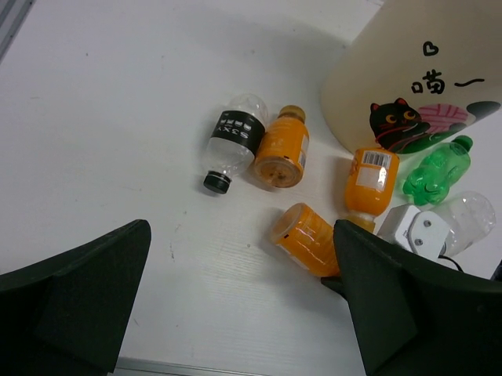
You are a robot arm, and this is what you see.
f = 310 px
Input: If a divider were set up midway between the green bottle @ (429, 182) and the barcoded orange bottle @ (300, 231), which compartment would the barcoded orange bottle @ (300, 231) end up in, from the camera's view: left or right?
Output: left
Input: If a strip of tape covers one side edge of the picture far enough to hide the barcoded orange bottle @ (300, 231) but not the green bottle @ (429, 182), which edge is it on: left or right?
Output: left
